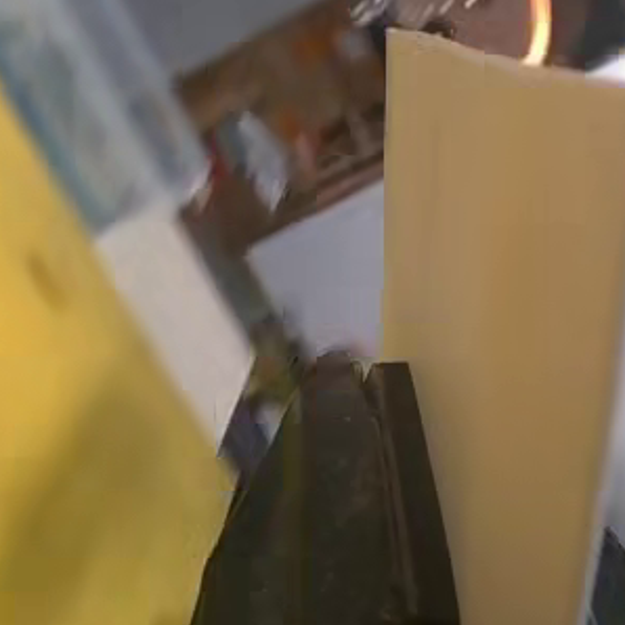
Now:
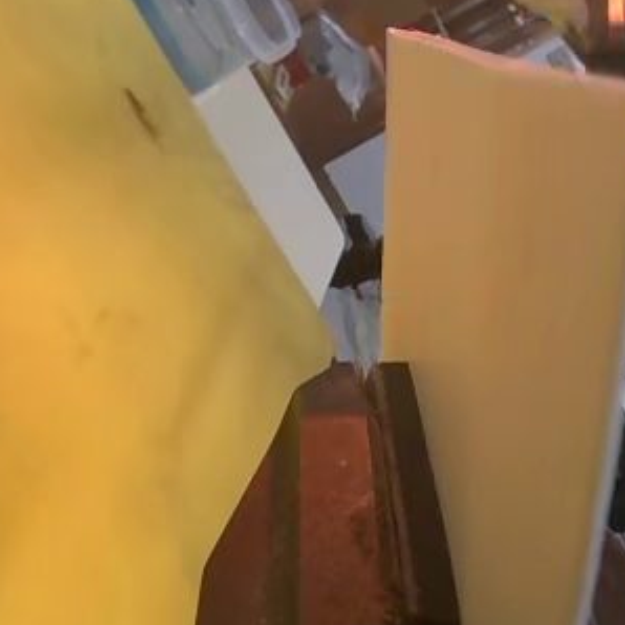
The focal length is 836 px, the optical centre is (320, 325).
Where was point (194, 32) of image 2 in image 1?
[99, 178]
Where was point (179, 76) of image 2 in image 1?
[83, 220]
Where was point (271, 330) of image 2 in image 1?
[164, 485]
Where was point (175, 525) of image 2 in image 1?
out of view
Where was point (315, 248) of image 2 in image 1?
[219, 378]
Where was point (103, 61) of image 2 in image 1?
[1, 224]
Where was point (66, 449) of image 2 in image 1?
out of view
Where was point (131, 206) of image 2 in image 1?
[19, 381]
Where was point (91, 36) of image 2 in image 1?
out of view
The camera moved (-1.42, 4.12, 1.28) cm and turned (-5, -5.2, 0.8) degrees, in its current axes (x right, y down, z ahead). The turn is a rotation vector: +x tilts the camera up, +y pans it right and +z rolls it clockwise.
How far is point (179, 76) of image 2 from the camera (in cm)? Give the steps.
Same point in image 1: (83, 220)
Lens distortion: small
Without the rotation = (83, 220) rotated by (5, 5.2, -0.8) degrees = (158, 151)
Shift in y = 151 - 76 = 75 px
Pixels from centre = 151 - 325 = -174 px
Depth = (focal length * move down - pixels from centre * move ahead) / shift = (836 * 4.12 - (-174) * 1.28) / 75 = (3444.32 - (-222.72)) / 75 = 3667.04 / 75 = 48.9 cm
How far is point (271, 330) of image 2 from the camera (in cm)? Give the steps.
Same point in image 1: (164, 485)
Lens distortion: small
Without the rotation = (164, 485) rotated by (5, 5.2, -0.8) degrees = (245, 410)
Shift in y = 410 - 330 = 80 px
Pixels from centre = 410 - 325 = 85 px
Depth = (focal length * move down - pixels from centre * move ahead) / shift = (836 * 4.12 - 85 * 1.28) / 80 = (3444.32 - 108.8) / 80 = 3335.52 / 80 = 41.7 cm
